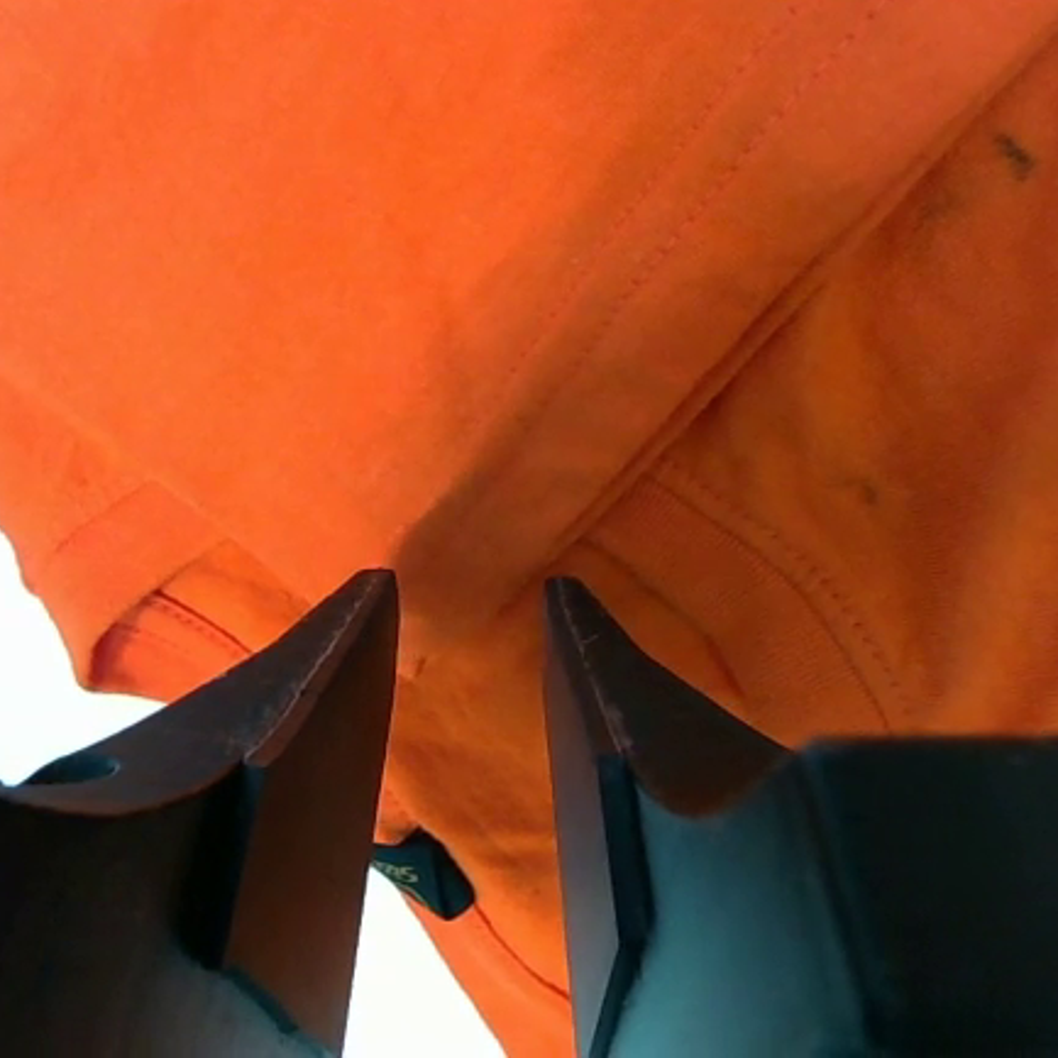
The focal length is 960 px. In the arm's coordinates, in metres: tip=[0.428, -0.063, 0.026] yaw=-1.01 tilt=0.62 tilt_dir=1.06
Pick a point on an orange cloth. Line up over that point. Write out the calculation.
Orange cloth: at (792, 265)
Going straight down, the gripper lands at: (469, 593)
Error right in the picture: about 0.043 m
Error up in the picture: about 0.053 m
Picture right, in the arm's axes = (cos(yaw), sin(yaw)) = (cos(-1.01), sin(-1.01)) = (0.532, -0.847)
Picture up, in the arm's axes = (-sin(yaw), cos(yaw)) = (0.847, 0.532)
Move = error right * picture right + error up * picture up = 0.043 * (0.532, -0.847) + 0.053 * (0.847, 0.532) = (0.068, -0.008) m
Goal = tip + move = (0.428, -0.063) + (0.068, -0.008) = (0.496, -0.071) m
Length of the move = sqrt(0.068^2 + (-0.008)^2) = 0.068 m
Lined up to begin with (within 0.02 m)? 0.068 >= 0.02, so no
